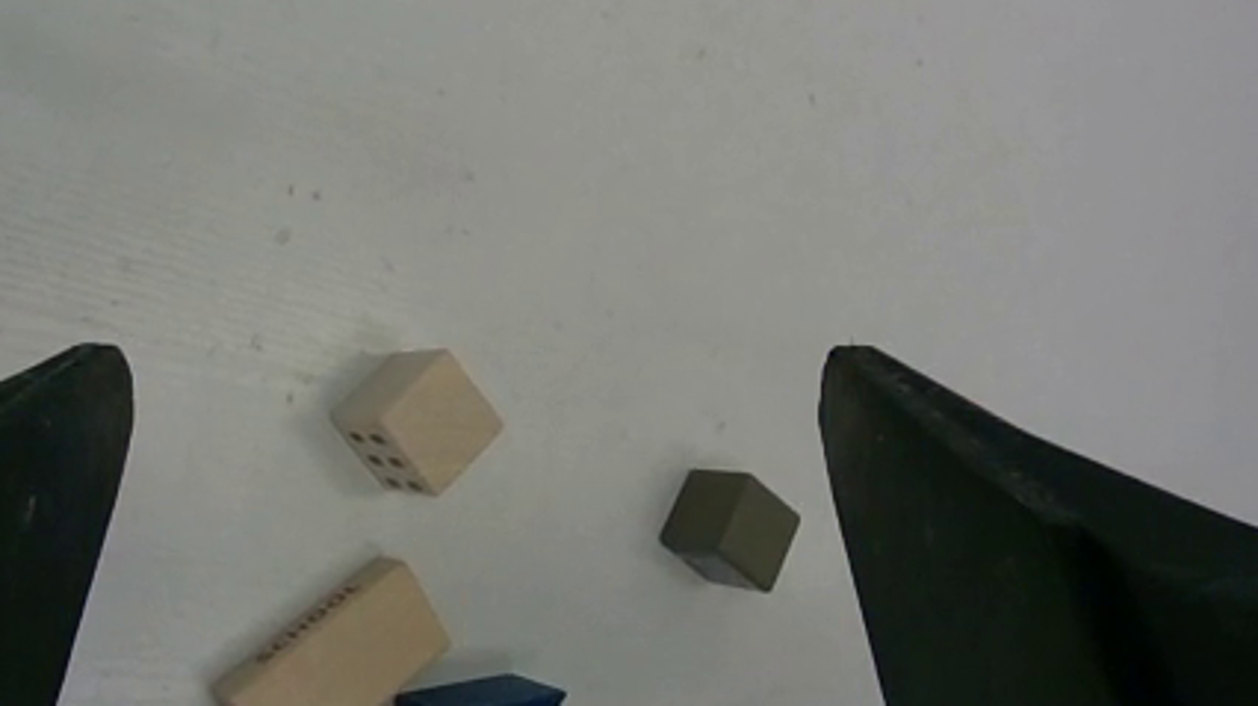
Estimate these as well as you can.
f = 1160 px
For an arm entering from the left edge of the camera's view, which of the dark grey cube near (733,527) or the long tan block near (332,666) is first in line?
the long tan block
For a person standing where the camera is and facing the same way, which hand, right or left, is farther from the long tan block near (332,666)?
right
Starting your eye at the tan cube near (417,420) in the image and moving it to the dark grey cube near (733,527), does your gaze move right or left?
right
